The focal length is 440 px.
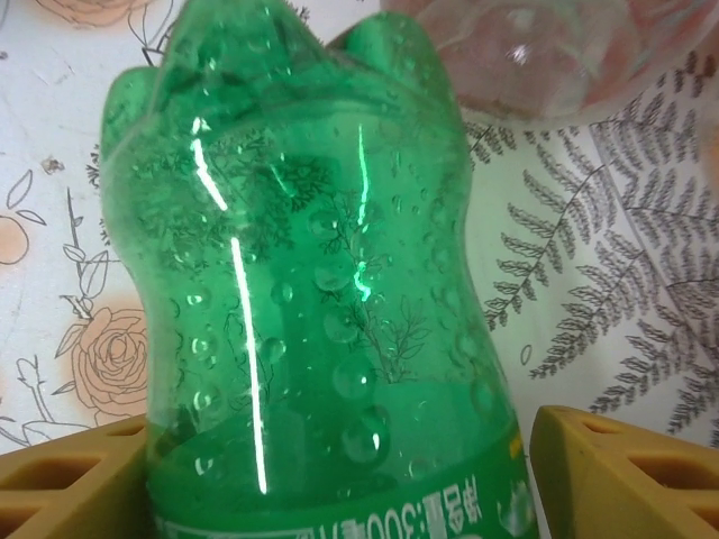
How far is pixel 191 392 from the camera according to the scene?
6.3 centimetres

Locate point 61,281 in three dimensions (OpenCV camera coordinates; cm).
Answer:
(-7.4, 0.3, 10.8)

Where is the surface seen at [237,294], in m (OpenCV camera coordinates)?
(-0.017, 0.004, 0.061)

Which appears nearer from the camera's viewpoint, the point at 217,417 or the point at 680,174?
the point at 217,417

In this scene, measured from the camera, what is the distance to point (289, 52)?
0.216 ft

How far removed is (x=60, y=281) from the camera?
0.356 ft

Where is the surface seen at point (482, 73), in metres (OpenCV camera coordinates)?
(0.026, -0.042, 0.094)

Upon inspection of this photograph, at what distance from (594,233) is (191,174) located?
0.329 feet

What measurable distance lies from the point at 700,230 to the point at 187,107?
12.8cm

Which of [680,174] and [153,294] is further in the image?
[680,174]

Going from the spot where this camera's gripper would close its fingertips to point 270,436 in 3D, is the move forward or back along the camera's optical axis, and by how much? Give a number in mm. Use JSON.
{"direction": "back", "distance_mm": 36}

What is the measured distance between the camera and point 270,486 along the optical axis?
0.056 metres

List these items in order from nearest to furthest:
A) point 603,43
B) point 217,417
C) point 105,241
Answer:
point 217,417 < point 603,43 < point 105,241

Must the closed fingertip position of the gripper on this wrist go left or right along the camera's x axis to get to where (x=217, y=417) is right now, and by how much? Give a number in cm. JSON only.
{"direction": "left", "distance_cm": 2.0}

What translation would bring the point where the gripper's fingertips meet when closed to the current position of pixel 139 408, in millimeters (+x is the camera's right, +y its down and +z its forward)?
(-55, 0, 14)

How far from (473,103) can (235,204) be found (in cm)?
7.0

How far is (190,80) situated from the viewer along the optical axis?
0.065 m

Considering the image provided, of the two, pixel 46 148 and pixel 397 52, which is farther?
pixel 46 148

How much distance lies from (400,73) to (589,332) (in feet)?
0.270

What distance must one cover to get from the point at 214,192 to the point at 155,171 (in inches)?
0.42

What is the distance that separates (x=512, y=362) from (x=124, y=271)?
3.95 inches

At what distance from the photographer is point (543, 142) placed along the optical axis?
0.116 meters

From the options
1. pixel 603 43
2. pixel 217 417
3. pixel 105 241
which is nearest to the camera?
pixel 217 417

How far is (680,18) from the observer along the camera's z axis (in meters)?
0.077

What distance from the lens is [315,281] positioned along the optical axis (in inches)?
2.38

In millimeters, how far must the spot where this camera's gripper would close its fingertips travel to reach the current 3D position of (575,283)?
66

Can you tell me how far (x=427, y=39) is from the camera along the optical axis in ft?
0.256
